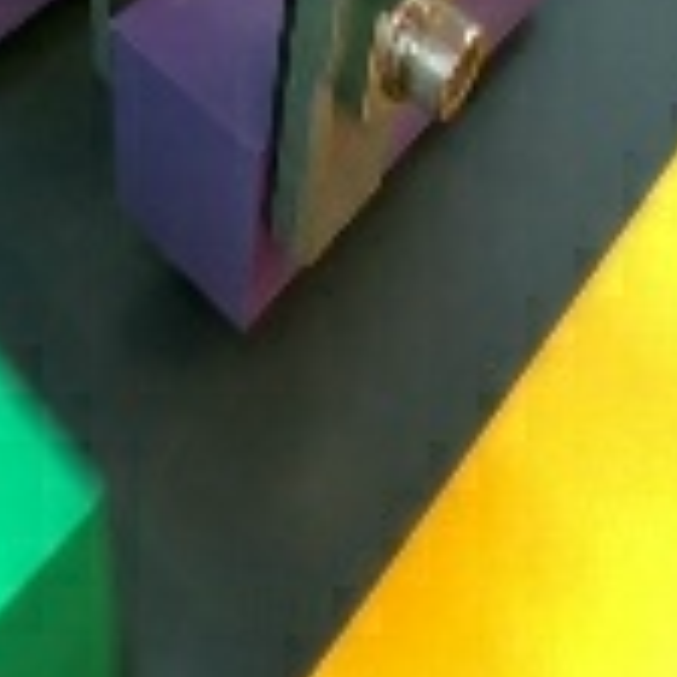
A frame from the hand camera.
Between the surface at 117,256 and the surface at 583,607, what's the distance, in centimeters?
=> 9.5 centimeters.
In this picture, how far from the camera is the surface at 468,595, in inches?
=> 4.2 inches.
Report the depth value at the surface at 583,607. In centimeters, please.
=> 10.8 centimeters.
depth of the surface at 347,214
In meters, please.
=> 0.153 meters.
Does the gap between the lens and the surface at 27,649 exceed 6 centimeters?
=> Yes.
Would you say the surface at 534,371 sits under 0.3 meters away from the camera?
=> Yes.
